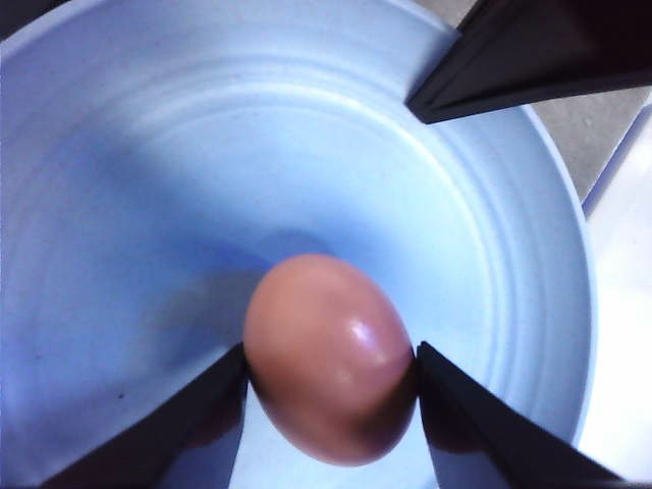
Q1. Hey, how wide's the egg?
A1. 4.1 centimetres

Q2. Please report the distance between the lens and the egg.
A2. 10.8 centimetres

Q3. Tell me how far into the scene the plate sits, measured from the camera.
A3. 13.9 centimetres

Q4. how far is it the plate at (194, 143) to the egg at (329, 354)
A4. 7.6 centimetres

